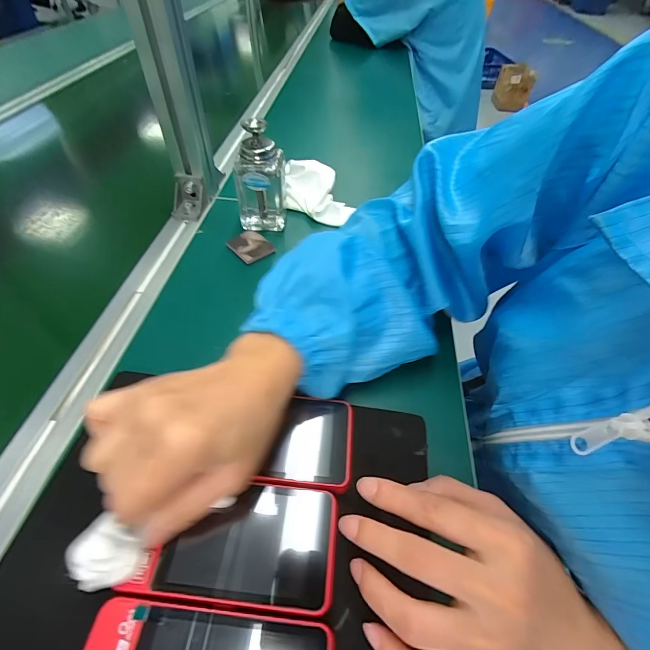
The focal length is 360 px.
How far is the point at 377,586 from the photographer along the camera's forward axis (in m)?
0.18

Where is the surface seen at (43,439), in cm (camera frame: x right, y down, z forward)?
(-20.8, 8.4, 26.3)

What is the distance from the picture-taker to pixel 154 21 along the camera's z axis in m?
0.34

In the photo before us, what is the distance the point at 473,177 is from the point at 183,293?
1.016 ft

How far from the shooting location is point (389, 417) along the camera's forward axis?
27.6 centimetres

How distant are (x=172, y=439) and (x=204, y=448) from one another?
0.052 ft

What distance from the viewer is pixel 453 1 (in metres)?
0.93

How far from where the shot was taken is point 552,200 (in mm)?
230

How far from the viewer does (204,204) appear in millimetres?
461

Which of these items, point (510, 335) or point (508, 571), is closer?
point (508, 571)

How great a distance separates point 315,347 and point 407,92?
113.0 centimetres

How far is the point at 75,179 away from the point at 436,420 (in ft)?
6.73

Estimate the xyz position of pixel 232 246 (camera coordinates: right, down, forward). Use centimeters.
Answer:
(-10.6, -9.1, 41.0)

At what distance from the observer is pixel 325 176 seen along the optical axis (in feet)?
1.51

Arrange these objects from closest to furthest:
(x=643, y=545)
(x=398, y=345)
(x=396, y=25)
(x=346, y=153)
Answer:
(x=643, y=545) < (x=398, y=345) < (x=346, y=153) < (x=396, y=25)

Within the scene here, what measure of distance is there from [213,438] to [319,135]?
0.78 m

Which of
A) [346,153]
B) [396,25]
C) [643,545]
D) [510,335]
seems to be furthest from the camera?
[396,25]

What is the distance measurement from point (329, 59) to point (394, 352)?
0.98 metres

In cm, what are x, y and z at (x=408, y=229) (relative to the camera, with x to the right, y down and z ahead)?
(6.3, -7.2, 26.8)

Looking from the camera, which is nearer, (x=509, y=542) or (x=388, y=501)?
(x=509, y=542)

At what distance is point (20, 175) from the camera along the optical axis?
5.102 feet

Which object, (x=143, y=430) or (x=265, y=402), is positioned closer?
(x=143, y=430)

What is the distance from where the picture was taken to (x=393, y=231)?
0.29 meters
